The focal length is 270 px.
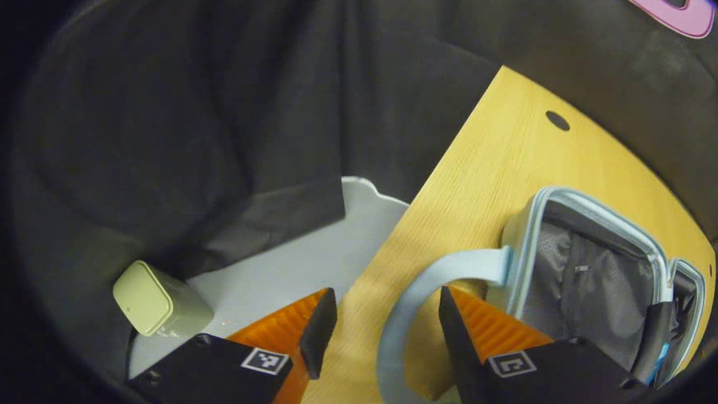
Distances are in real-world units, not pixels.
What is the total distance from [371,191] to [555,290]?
735mm

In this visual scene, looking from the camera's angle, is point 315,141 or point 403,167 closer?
point 315,141

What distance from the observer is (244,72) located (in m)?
0.359

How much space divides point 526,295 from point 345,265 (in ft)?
2.071

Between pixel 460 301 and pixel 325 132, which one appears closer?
pixel 460 301

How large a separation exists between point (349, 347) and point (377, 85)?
0.582 m

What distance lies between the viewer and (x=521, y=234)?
0.489 ft

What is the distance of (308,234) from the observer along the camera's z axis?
0.756 m

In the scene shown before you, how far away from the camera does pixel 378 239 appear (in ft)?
2.564

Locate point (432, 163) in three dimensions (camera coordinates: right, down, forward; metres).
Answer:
(0.210, -0.126, 0.721)

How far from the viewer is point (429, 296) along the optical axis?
0.150 m

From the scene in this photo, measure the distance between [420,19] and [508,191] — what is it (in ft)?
1.386

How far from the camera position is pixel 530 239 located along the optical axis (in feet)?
0.454

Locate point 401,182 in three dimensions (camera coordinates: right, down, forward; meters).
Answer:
(0.136, -0.070, 0.828)

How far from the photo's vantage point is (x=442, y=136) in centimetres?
63.2

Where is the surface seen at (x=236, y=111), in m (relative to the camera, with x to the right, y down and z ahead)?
(-0.229, -0.180, 0.415)

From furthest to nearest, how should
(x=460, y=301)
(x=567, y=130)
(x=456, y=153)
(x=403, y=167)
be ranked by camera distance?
(x=403, y=167), (x=567, y=130), (x=456, y=153), (x=460, y=301)

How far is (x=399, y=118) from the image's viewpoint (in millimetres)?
624

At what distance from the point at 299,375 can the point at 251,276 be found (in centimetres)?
66.5

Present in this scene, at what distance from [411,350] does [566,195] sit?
0.573ft

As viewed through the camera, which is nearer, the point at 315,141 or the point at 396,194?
the point at 315,141

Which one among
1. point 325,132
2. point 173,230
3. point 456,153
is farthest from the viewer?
point 325,132

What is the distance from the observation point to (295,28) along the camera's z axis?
1.142 feet
